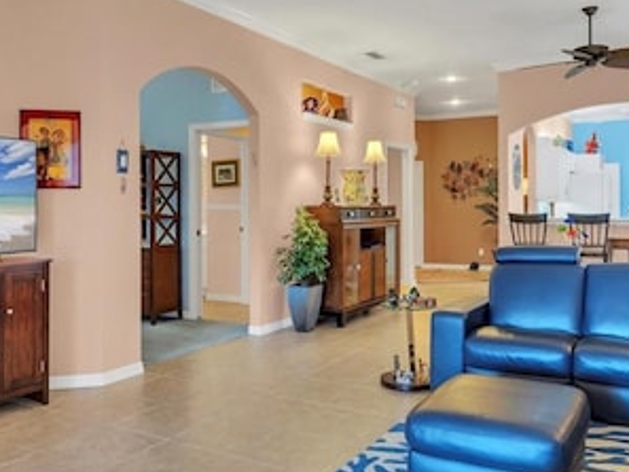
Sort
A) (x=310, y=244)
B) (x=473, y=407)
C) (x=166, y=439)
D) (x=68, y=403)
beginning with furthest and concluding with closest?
(x=310, y=244), (x=68, y=403), (x=166, y=439), (x=473, y=407)

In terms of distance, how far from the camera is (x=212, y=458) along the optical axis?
10.6 ft

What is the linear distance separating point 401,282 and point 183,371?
4.47 m

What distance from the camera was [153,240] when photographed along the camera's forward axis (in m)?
6.92

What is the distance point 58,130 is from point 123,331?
1501 mm

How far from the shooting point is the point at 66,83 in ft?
14.3

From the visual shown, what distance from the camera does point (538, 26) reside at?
6.05m

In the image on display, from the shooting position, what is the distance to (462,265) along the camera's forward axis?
11822mm

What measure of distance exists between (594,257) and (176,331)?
14.4 feet

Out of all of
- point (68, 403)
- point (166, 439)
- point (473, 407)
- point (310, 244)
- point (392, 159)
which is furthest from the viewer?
point (392, 159)

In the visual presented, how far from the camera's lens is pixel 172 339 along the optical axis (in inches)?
238

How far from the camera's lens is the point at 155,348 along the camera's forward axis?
18.6 ft

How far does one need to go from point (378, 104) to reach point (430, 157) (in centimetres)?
377

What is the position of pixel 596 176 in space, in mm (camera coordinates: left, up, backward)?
(-4470, 954, -10123)

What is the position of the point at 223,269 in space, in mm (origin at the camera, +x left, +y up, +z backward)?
(1145, -413, -8134)

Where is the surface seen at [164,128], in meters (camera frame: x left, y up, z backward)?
(1.72, 1.24, -7.30)

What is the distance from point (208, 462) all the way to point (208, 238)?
16.9ft

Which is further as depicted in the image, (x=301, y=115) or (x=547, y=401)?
(x=301, y=115)

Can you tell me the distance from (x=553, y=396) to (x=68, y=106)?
3.51 meters

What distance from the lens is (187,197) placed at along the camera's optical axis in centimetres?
718

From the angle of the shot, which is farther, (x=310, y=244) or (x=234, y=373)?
(x=310, y=244)

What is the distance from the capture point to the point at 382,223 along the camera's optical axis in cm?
733

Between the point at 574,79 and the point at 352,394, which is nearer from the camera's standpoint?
the point at 352,394
